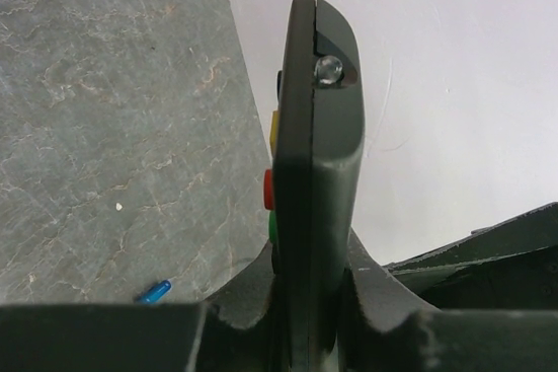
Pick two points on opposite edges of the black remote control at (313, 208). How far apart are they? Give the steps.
True span ≈ 1.4 cm
Edge pixels: (275, 204), (351, 212)
Span in pixels = √((351 − 275)² + (212 − 204)²) = 76 px
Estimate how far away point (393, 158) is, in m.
0.786
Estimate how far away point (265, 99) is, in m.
0.798
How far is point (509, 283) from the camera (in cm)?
20.7
